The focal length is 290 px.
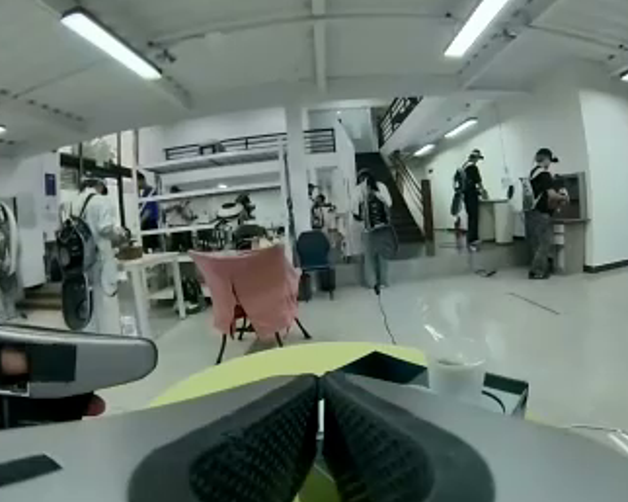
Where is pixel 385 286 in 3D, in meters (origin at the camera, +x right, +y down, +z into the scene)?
(0.967, 0.485, 3.962)

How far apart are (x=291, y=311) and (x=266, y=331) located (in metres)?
0.258

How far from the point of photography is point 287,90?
3.807 metres

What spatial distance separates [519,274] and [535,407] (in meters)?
2.927

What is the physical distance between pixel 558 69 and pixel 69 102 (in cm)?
696.3

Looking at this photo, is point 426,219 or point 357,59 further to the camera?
point 426,219

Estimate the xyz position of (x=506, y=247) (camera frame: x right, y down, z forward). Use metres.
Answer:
(2.926, -0.027, 4.039)

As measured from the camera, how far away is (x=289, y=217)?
12.935ft

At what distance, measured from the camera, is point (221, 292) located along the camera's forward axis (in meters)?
1.926

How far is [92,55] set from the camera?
234.4cm

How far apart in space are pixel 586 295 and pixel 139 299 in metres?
4.548

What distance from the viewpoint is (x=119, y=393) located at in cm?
174.3

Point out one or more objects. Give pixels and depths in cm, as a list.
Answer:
- cup [453, 372]: 27.8 cm

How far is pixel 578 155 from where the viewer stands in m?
3.032

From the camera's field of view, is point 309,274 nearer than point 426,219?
Yes

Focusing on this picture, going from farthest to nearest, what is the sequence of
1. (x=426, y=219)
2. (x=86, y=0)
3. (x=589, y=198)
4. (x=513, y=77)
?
(x=426, y=219), (x=513, y=77), (x=589, y=198), (x=86, y=0)

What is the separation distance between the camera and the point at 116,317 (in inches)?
92.95

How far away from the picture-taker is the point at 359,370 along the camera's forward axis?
0.479m
